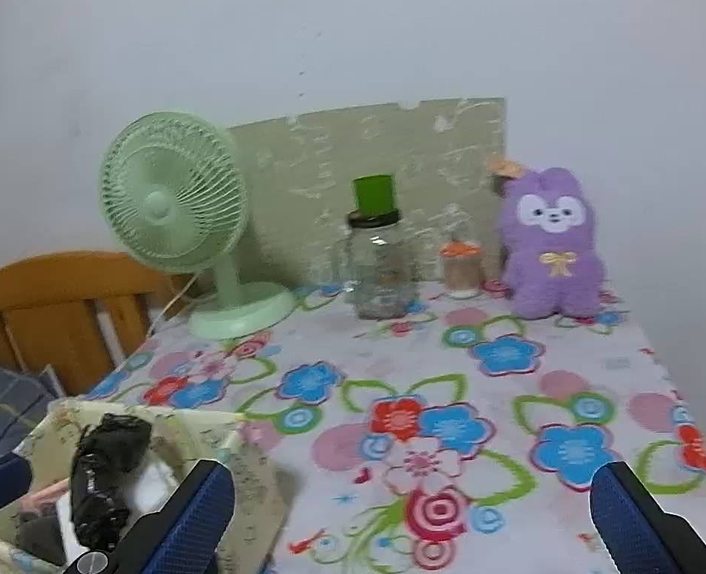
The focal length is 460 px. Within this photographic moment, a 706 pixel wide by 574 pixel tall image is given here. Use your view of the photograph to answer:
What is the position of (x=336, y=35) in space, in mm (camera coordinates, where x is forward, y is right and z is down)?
(629, -35, -384)

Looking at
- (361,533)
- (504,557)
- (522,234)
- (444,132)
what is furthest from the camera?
(444,132)

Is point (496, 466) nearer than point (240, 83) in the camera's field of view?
Yes

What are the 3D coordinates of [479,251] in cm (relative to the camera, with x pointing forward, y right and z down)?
(60.8, 17.0, -5.0)

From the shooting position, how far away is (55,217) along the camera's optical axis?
0.869m

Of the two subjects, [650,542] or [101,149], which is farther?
[101,149]

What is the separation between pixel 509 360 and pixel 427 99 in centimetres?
39.8

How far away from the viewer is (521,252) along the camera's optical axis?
570 millimetres

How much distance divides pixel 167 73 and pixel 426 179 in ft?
1.610

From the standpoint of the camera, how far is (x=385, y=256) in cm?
59.7

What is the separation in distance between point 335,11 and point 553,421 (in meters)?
0.630

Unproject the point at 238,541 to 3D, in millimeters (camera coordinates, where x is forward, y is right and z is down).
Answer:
(247, -75, 153)

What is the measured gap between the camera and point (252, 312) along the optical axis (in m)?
0.664

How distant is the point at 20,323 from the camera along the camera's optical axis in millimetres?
989

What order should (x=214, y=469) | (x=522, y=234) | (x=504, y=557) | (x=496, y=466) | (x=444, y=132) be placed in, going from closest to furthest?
(x=214, y=469) → (x=504, y=557) → (x=496, y=466) → (x=522, y=234) → (x=444, y=132)

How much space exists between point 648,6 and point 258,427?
0.775m

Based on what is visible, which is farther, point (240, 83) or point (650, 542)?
point (240, 83)

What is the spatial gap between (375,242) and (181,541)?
52.4cm

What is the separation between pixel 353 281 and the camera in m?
0.621

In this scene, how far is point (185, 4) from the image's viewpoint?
2.131ft

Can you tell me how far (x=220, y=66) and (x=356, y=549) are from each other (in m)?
0.715

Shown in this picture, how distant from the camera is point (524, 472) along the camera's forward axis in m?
0.322

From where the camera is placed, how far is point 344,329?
61.2cm
